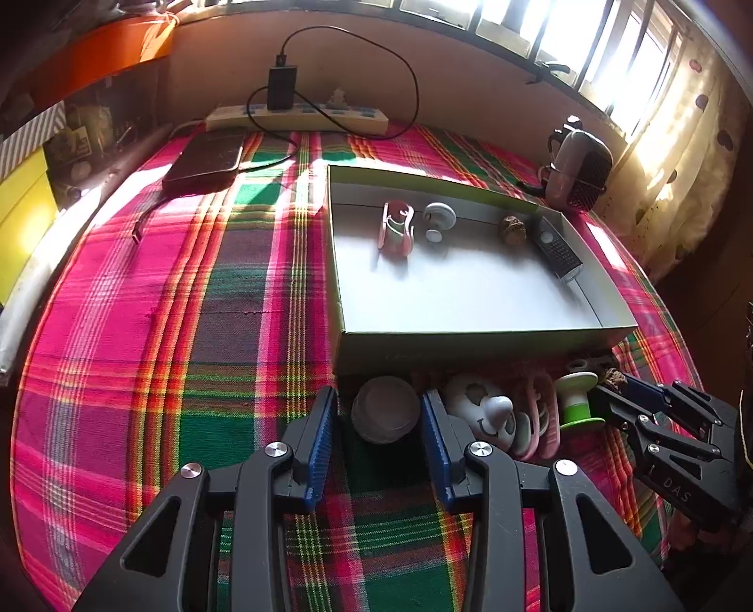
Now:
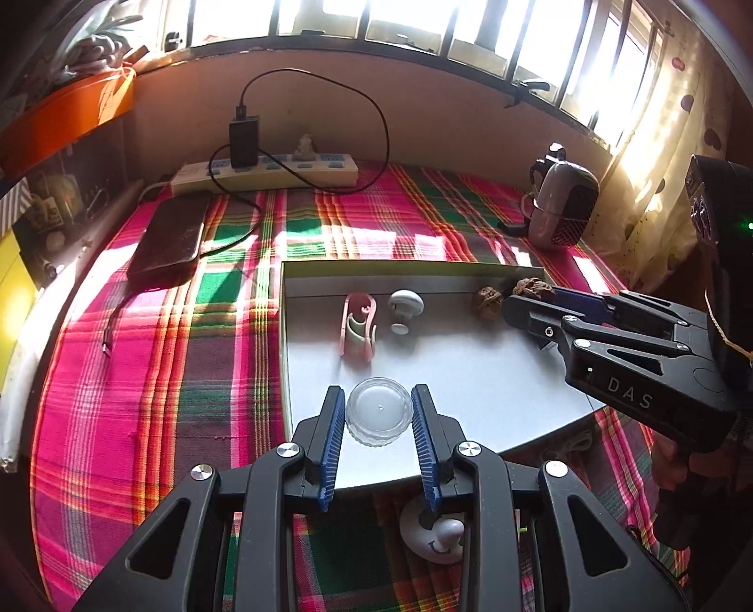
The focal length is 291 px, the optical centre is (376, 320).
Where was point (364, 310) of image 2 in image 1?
[402, 212]
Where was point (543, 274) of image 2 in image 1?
[561, 218]
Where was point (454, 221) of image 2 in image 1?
[477, 173]
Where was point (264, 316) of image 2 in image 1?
[304, 215]
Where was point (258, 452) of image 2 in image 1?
[291, 326]
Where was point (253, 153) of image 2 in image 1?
[289, 99]
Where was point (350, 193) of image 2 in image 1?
[380, 140]
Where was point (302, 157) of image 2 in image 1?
[335, 106]
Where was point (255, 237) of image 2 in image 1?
[292, 161]
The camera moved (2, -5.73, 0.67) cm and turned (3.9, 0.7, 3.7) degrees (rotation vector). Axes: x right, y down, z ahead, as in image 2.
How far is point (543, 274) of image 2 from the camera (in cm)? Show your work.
Match in image 1: (561, 218)
Lens distortion: too large to triangulate
Depth by eye: about 25.1 cm
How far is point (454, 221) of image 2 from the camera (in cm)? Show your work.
Match in image 1: (477, 173)
Lens distortion: too large to triangulate
Depth by eye: about 35.2 cm
